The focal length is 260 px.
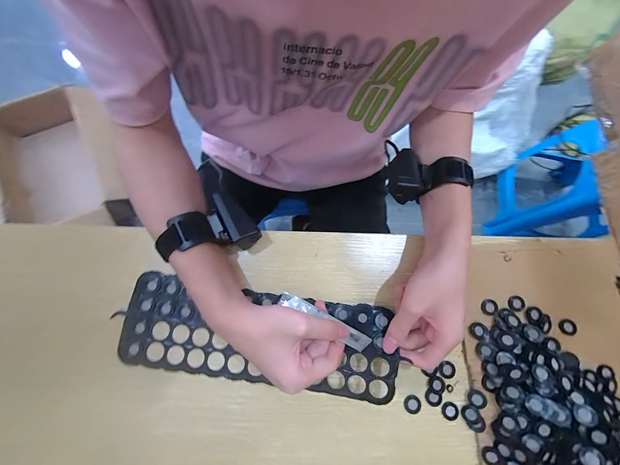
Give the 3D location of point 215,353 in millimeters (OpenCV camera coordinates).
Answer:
(-106, 136, 297)

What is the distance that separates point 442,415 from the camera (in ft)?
0.972

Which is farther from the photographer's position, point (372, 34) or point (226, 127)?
point (226, 127)

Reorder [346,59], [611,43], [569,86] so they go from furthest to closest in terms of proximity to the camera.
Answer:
[569,86] → [611,43] → [346,59]

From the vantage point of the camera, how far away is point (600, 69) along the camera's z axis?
0.372 meters

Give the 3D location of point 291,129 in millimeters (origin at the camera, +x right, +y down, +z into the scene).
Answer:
(-26, -144, 369)

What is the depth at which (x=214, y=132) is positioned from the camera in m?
0.373

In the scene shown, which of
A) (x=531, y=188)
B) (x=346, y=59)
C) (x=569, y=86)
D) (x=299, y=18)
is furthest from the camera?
(x=531, y=188)

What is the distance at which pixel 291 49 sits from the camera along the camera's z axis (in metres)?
0.220

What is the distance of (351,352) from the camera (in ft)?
0.963

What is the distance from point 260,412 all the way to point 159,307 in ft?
0.532

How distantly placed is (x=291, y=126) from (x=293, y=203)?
28.4 centimetres

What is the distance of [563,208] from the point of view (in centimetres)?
82.6

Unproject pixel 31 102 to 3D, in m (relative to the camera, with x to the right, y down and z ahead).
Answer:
(-1.138, -0.530, 1.075)

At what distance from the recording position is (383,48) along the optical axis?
22.7 centimetres

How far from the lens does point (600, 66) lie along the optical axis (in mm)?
372

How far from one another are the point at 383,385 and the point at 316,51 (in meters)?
0.343

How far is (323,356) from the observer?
264mm

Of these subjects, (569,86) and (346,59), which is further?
(569,86)

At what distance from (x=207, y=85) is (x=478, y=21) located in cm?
25.5

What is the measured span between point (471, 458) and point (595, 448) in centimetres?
11.2

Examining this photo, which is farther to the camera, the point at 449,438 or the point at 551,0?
the point at 449,438

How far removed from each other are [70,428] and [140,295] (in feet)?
0.534
